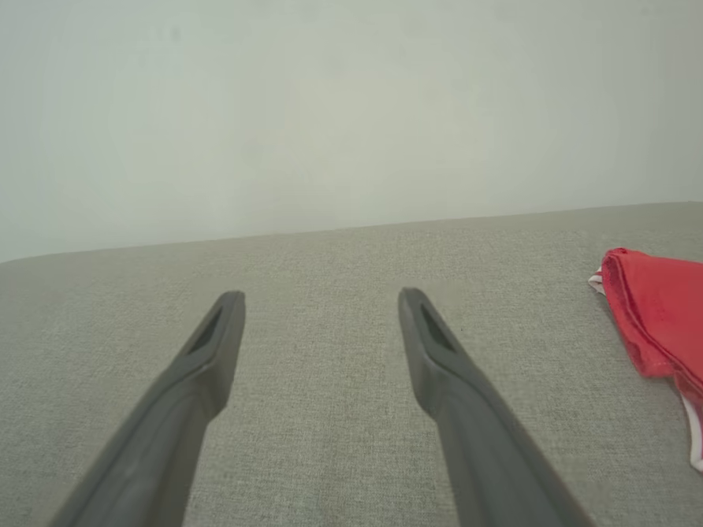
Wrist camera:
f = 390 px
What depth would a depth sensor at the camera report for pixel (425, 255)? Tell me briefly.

Pixel (425, 255) has a depth from the camera of 36 centimeters.

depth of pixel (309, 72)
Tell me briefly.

Pixel (309, 72) sits 52 centimeters from the camera.

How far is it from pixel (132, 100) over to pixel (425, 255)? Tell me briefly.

The distance from pixel (132, 100) to pixel (425, 255) is 50 centimeters.

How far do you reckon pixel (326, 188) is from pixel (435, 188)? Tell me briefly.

distance from pixel (326, 188) to pixel (435, 188) is roughly 16 centimeters

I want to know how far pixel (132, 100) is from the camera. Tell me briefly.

From the lens, pixel (132, 100) is about 57 centimeters away.

